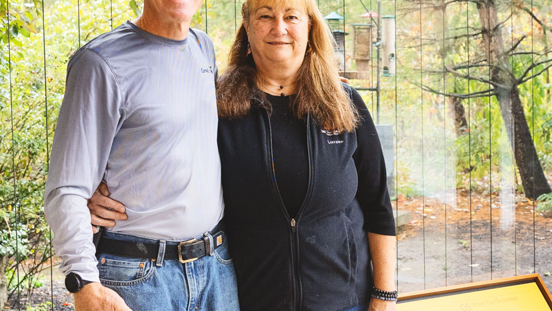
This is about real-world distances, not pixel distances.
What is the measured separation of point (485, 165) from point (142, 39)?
168 centimetres

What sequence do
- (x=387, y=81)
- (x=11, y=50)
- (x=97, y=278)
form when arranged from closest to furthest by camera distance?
(x=97, y=278) → (x=11, y=50) → (x=387, y=81)

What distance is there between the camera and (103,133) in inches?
65.1

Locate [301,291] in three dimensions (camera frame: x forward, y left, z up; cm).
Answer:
(186, -6, -32)

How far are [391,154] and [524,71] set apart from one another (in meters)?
0.68

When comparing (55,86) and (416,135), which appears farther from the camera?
(416,135)

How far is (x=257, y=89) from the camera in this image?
74.5 inches

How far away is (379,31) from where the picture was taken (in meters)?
2.73

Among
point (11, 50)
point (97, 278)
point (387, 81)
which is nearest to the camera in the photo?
point (97, 278)

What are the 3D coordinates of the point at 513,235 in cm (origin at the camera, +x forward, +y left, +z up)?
(306, -95, -32)

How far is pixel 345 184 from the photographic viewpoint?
1.91m

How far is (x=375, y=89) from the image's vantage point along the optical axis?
275cm

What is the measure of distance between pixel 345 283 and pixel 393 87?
105cm

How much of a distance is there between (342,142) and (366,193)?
0.59 feet

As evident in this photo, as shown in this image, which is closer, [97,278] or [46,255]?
[97,278]

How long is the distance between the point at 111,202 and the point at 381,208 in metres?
0.71

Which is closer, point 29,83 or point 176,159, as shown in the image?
point 176,159

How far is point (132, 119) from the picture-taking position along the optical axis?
1.67m

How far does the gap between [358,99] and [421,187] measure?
0.93 metres

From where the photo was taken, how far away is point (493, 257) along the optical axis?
3032 mm

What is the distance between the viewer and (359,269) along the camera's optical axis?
1.98 meters

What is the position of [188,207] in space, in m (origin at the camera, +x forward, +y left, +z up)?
(1.73, 0.19, -0.11)

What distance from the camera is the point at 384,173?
2053 millimetres
